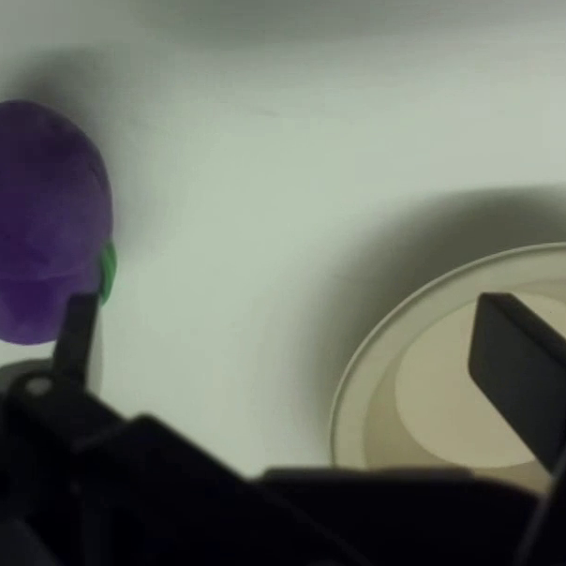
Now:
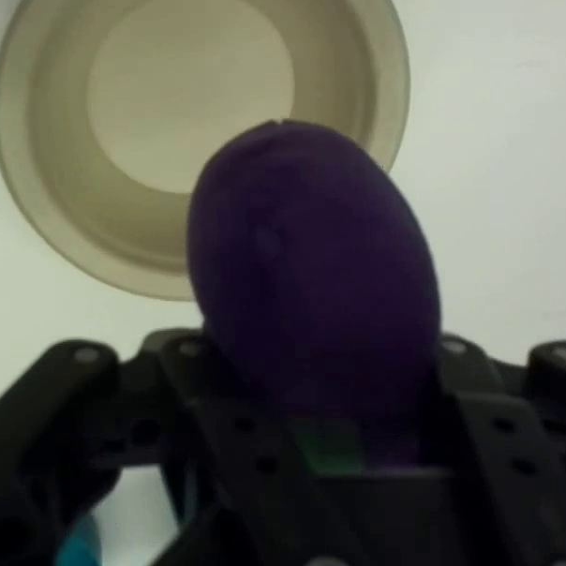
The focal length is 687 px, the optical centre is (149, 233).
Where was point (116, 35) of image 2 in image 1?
[442, 323]
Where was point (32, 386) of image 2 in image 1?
on the gripper
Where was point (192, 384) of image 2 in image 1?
on the gripper
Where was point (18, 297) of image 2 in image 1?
hidden
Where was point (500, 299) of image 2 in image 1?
out of view
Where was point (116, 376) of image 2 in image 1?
on the gripper
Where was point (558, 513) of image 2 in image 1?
on the gripper
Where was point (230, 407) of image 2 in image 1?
on the gripper
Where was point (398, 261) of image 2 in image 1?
moved
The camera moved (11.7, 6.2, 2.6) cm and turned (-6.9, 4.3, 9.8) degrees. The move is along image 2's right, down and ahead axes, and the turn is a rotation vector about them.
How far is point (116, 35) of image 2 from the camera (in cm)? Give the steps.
Match in image 1: (442, 323)
Lens distortion: small
With the camera's turn undone = (442, 323) rotated by (6.9, -4.3, -9.8) degrees = (386, 194)
Shift in x = 386 − 116 = 270 px
Pixels from centre = 386 − 149 = 237 px
Depth = (focal length × move right − pixels from centre × move ahead) / shift = (687 × 11.7 − 237 × 2.6) / 270 = (8037.9 − 616.2) / 270 = 7421.7 / 270 = 27.5 cm
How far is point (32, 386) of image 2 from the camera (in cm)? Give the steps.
Match in image 1: it moves with the camera, so can't triangulate
Depth ≈ 11.3 cm
